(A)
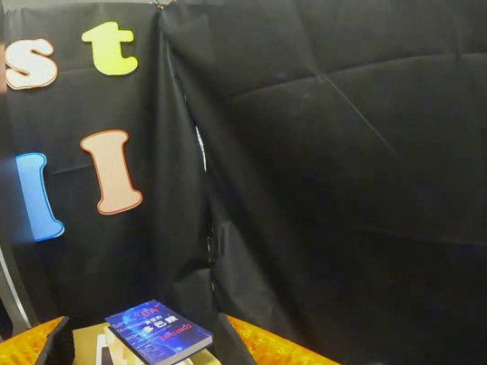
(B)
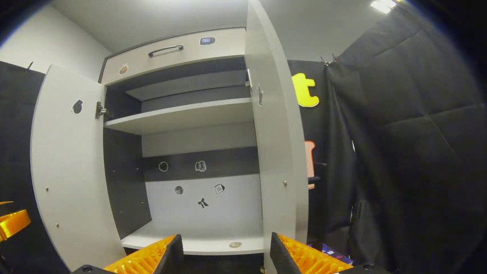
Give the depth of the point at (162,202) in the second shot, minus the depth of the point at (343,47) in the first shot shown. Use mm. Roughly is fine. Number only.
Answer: 150
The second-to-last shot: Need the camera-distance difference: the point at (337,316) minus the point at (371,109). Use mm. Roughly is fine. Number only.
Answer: 147
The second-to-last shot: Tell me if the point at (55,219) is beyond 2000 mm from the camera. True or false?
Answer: False.
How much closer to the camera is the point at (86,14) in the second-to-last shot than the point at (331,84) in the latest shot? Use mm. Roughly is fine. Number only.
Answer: 284
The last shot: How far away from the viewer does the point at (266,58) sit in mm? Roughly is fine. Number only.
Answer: 230
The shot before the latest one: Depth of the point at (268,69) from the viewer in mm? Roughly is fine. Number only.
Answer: 711
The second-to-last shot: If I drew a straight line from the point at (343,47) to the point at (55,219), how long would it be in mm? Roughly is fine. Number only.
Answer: 955
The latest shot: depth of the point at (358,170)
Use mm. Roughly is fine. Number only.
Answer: 915
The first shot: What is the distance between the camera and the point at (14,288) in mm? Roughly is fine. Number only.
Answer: 280
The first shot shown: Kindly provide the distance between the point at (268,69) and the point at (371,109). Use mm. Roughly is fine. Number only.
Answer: 303
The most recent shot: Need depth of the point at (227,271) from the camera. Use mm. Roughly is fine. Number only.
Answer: 511
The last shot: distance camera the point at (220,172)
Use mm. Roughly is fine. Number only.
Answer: 742
